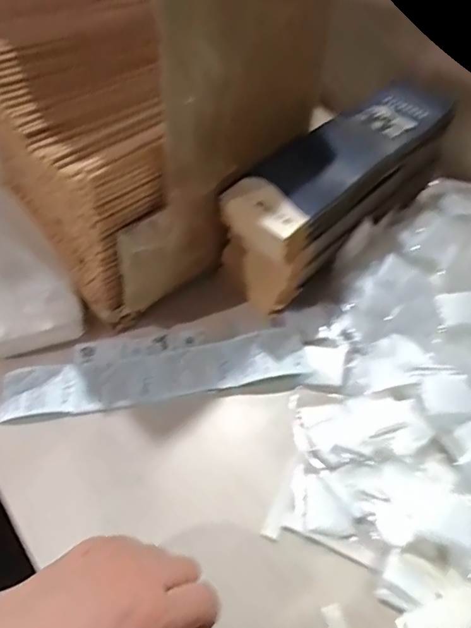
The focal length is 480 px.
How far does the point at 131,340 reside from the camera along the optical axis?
48.0cm

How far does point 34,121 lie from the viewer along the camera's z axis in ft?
1.326

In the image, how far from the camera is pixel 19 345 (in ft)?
1.500

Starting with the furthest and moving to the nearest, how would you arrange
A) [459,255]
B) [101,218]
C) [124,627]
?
[459,255] → [101,218] → [124,627]

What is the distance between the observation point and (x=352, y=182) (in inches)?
17.08

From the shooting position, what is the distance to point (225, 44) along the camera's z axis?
0.340 m

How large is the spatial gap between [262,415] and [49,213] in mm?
262

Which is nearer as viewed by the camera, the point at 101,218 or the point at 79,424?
the point at 101,218

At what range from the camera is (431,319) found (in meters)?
0.465

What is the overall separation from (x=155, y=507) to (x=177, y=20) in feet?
1.138

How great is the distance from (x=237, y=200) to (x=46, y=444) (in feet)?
0.885

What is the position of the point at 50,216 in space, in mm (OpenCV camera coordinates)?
(-165, -87, 428)

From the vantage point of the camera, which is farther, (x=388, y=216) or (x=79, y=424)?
(x=388, y=216)

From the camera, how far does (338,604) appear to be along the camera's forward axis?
1.113 feet

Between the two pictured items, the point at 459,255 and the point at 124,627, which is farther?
the point at 459,255

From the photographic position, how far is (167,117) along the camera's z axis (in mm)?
337

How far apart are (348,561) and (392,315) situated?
0.226 m

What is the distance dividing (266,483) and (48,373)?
22.5 cm

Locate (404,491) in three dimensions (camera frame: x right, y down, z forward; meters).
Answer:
(0.132, 0.139, 0.377)

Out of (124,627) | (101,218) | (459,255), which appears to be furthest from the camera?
(459,255)

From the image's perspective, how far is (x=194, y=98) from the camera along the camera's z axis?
0.346 meters

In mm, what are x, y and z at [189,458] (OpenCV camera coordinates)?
(-39, 123, 407)

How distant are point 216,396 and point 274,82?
0.908 ft
